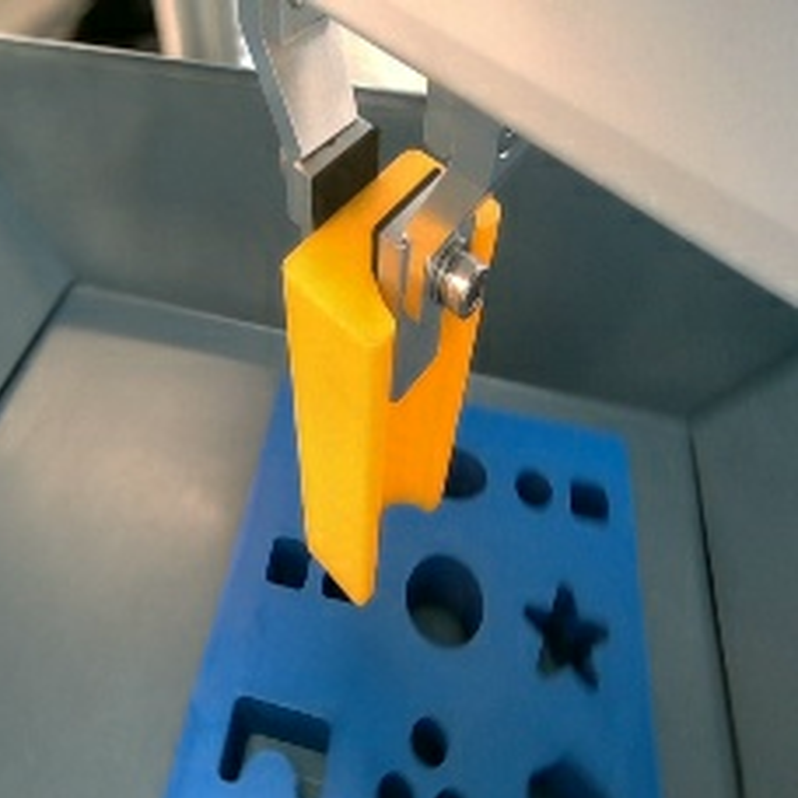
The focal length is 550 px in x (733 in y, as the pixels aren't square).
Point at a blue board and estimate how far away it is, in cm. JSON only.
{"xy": [481, 722], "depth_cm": 27.1}
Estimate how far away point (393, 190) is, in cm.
13.8
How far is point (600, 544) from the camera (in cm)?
31.7
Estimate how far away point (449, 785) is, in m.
0.257
